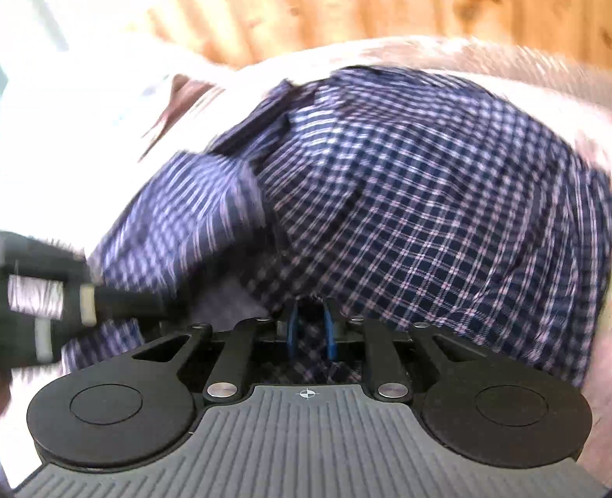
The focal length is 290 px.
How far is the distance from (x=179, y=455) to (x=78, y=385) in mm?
37

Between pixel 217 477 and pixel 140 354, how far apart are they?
0.052 metres

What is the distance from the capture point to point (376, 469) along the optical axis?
36mm

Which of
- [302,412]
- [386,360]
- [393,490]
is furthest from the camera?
[386,360]

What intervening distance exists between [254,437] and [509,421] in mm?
52

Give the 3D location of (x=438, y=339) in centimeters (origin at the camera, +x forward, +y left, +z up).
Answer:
(8.4, -4.3, -2.9)

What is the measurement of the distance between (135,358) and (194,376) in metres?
0.020

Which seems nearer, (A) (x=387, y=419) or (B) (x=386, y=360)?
(A) (x=387, y=419)

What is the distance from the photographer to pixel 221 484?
33 millimetres

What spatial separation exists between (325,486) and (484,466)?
29 mm

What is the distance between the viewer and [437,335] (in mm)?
85

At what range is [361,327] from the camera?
0.324 ft

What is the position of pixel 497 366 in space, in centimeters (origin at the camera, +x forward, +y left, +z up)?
(5.9, -5.1, -3.0)

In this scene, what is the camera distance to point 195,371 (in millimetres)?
73

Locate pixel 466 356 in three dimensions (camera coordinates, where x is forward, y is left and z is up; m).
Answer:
(0.073, -0.048, -0.032)

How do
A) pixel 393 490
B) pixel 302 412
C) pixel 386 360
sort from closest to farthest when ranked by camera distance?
pixel 393 490, pixel 302 412, pixel 386 360

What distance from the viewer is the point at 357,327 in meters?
0.101

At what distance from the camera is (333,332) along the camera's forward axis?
0.102 m

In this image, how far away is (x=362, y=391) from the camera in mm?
61

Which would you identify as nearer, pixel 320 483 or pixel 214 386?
pixel 320 483

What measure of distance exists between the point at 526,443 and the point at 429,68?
37.6 cm

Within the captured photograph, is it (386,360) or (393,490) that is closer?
(393,490)

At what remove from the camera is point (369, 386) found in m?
0.062
